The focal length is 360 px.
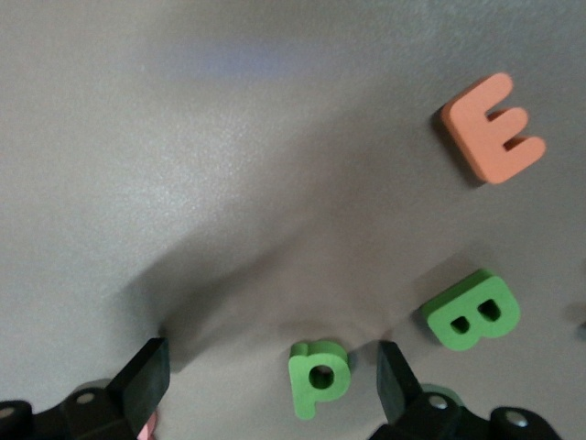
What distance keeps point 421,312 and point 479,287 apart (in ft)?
0.079

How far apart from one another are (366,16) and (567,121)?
3.01 inches

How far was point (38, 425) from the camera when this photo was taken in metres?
0.101

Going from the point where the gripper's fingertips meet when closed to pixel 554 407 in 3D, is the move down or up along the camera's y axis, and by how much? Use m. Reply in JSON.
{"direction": "down", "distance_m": 0.018}

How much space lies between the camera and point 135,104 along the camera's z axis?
0.121 meters

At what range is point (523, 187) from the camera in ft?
0.415

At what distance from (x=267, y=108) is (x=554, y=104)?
0.096 m

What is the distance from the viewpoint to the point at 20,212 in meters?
0.133

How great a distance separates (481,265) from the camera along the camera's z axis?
5.34 inches

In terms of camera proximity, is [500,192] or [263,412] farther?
[263,412]

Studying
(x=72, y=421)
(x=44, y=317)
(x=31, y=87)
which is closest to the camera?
(x=72, y=421)

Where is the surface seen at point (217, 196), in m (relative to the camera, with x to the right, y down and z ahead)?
(-0.029, -0.010, 0.130)

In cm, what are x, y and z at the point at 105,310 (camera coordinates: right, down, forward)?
(-7.8, 3.5, 14.5)

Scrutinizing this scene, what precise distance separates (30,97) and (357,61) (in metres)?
0.112

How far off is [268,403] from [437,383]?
7.4 centimetres

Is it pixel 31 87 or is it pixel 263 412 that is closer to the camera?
pixel 31 87

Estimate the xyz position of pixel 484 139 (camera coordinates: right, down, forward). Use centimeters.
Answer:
(6.1, -2.7, 11.4)

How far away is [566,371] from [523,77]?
122mm

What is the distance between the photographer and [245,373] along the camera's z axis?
15.3 centimetres

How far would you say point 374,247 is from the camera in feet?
0.441

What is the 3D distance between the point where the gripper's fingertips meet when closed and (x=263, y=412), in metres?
0.024

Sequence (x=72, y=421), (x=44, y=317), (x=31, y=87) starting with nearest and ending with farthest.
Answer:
(x=72, y=421)
(x=31, y=87)
(x=44, y=317)

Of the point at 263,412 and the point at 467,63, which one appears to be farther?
the point at 263,412

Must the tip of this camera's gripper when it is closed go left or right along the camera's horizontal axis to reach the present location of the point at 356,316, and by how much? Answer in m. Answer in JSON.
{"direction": "right", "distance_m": 0.035}

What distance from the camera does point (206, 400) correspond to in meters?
0.158

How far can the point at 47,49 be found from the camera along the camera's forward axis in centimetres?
11.6

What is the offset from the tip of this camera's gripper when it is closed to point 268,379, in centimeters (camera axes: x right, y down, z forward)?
(-0.1, 0.5, -1.1)
